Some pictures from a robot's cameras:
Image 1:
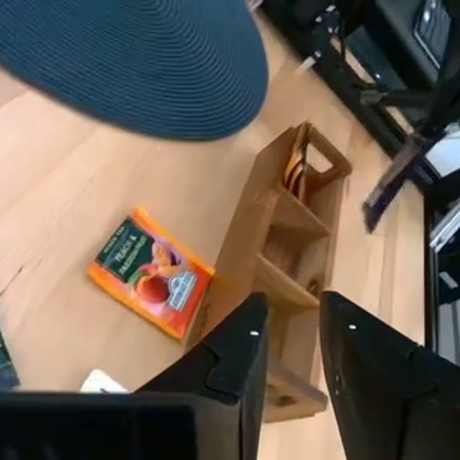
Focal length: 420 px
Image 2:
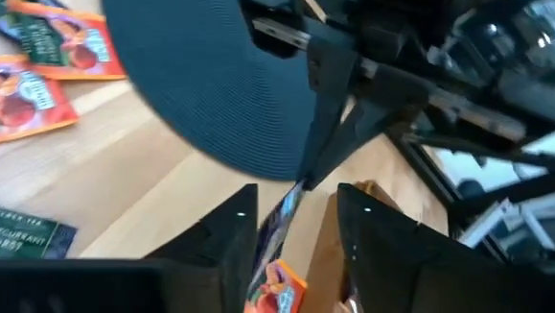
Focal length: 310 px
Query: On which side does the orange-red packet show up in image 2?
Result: Left
